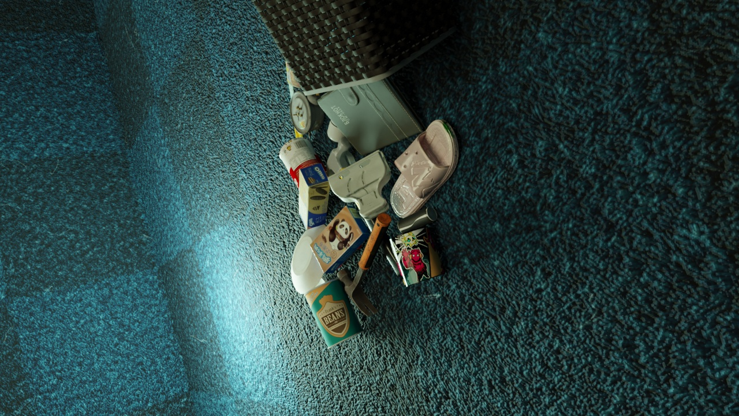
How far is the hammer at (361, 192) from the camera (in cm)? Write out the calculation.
Edges: (343, 137), (399, 275)
Physical span parallel to the image plane: about 33.0 cm
Span in the image = sqrt((399 - 343)^2 + (275 - 137)^2) = 149 px
Focal length: about 530 px
Depth = focal length * physical span / span in the image = 530 * 33.0 / 149 = 117.4 cm
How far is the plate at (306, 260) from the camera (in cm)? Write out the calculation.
Edges: (308, 229), (306, 293)
Physical span parallel to the image plane: about 16.6 cm
Span in the image = sqrt((308 - 306)^2 + (293 - 229)^2) = 64 px
Depth = focal length * physical span / span in the image = 530 * 16.6 / 64 = 137.5 cm
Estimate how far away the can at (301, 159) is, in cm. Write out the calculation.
Edges: (279, 153), (298, 187)
Physical span parallel to the image plane: about 9.8 cm
Span in the image = sqrt((298 - 279)^2 + (187 - 153)^2) = 39 px
Depth = focal length * physical span / span in the image = 530 * 9.8 / 39 = 133.2 cm
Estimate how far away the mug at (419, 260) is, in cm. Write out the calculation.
Edges: (408, 232), (425, 279)
Physical span parallel to the image plane: about 10.1 cm
Span in the image = sqrt((425 - 408)^2 + (279 - 232)^2) = 50 px
Depth = focal length * physical span / span in the image = 530 * 10.1 / 50 = 107.1 cm
